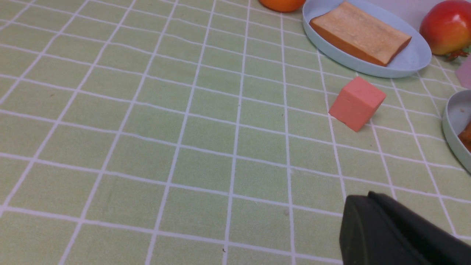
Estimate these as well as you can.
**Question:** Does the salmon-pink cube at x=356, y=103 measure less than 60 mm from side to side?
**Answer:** Yes

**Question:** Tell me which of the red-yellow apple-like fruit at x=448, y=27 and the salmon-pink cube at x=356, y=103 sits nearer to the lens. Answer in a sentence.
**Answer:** For the red-yellow apple-like fruit at x=448, y=27 versus the salmon-pink cube at x=356, y=103, closer to the camera is the salmon-pink cube.

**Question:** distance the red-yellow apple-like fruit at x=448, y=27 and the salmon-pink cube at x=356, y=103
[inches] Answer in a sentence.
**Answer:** The distance from the red-yellow apple-like fruit at x=448, y=27 to the salmon-pink cube at x=356, y=103 is 9.7 in.

